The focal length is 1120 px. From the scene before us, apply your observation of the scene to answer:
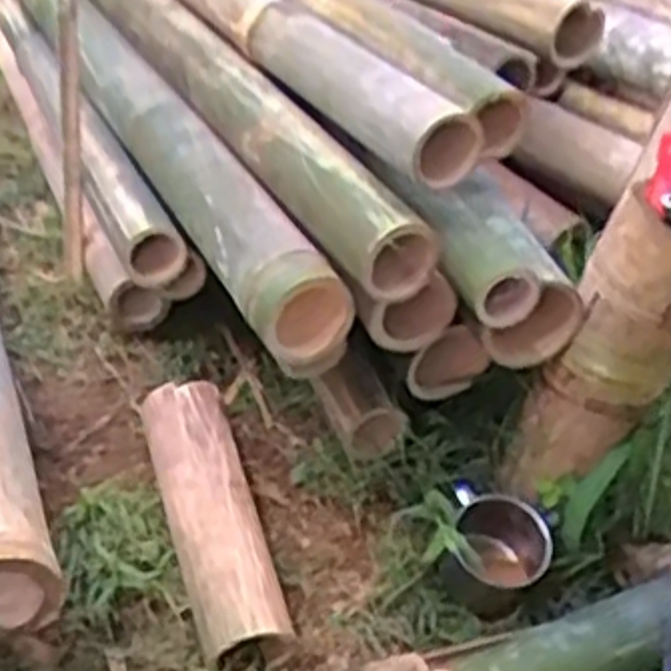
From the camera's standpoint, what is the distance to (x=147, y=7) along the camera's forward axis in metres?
1.126

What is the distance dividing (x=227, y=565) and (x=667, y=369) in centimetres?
37.2

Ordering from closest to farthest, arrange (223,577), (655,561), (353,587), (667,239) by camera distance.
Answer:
(667,239), (223,577), (353,587), (655,561)

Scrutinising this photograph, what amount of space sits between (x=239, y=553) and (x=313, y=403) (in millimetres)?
248

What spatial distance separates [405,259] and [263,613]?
270 mm

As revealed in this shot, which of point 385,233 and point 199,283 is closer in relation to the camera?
point 385,233

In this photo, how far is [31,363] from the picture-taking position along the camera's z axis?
3.267ft

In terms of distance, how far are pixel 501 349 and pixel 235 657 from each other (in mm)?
305

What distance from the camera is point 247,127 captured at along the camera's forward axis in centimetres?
91.2

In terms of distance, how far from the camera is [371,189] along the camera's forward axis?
0.811 meters

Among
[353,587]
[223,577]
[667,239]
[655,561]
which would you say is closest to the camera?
[667,239]

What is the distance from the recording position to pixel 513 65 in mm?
1230

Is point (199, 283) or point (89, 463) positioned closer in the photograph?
point (89, 463)

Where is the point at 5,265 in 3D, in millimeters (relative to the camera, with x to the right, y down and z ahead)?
(-335, -71, 1118)

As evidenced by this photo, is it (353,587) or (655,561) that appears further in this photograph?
(655,561)

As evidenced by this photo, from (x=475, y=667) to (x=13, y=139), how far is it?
0.937m

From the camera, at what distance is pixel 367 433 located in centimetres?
94.4

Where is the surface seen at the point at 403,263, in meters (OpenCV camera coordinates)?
(0.048, -0.051, 0.792)

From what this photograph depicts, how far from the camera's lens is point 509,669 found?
0.798 m

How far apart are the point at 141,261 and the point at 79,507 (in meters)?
0.204

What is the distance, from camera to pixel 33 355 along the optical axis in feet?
3.292

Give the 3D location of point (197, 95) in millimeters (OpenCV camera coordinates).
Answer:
(-119, -207, 957)

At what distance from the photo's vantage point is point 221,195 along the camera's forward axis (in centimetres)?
86.1
